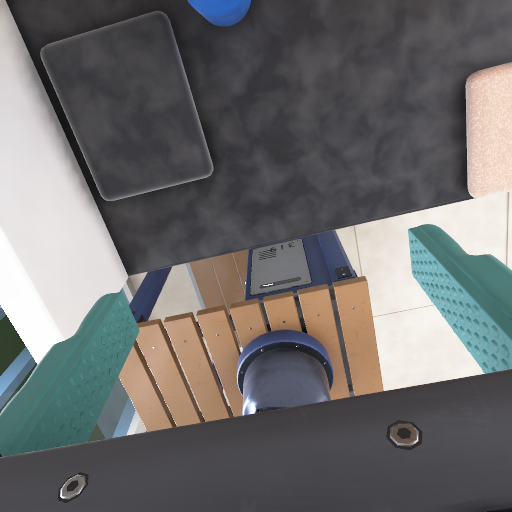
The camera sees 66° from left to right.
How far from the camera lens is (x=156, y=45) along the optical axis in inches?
19.65

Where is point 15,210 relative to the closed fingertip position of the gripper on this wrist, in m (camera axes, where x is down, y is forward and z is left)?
(-0.061, 0.284, 0.272)

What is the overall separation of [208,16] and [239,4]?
0.036m

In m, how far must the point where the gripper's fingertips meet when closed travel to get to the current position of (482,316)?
0.078

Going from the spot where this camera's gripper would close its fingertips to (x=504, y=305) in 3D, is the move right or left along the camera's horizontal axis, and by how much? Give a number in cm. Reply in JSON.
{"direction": "right", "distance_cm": 5.5}

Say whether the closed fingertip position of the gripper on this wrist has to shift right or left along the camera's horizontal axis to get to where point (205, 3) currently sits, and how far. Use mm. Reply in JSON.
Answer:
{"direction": "left", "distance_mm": 54}

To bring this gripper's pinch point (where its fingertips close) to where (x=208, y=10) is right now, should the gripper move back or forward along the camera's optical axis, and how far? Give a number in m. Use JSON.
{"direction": "forward", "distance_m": 0.250}

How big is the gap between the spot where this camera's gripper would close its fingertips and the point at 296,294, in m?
0.676

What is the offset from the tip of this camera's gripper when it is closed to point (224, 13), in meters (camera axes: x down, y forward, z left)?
(-0.265, 0.257, 0.036)

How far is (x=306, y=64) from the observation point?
1.748ft

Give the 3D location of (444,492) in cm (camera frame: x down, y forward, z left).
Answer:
(2.8, 4.6, -2.2)

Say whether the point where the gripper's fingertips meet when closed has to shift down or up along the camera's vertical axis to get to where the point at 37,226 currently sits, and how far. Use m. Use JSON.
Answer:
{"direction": "up", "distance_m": 0.046}

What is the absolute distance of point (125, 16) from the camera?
1.678ft

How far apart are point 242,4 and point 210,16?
40 millimetres

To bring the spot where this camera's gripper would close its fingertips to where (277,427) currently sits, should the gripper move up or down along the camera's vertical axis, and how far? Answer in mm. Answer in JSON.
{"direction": "down", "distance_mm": 16}

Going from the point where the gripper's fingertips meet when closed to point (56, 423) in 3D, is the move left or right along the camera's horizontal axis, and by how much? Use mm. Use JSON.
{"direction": "left", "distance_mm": 55}

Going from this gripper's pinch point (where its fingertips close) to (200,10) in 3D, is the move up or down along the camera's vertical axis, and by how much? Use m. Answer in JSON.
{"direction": "up", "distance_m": 0.266}

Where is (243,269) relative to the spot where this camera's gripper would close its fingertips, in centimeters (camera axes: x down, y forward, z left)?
(4.2, 135.0, 5.2)

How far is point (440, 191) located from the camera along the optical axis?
0.607 meters

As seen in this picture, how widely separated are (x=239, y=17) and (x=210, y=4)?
0.333 ft
